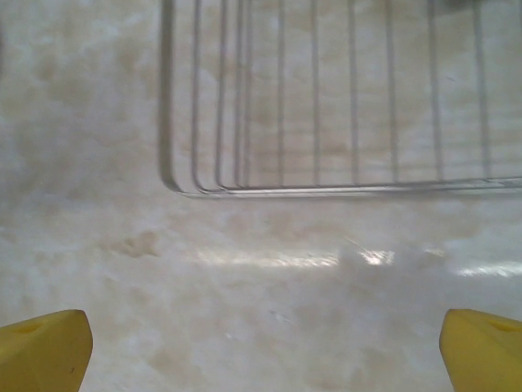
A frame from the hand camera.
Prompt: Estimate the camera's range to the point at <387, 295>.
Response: Around 28 centimeters.

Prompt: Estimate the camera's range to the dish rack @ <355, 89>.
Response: Around 31 centimeters.

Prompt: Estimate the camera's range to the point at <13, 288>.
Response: Around 43 centimeters.

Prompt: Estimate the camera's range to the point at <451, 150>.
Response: Around 27 centimeters.

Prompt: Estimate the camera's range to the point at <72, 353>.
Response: Around 9 centimeters.

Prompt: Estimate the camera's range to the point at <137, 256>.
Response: Around 37 centimeters.

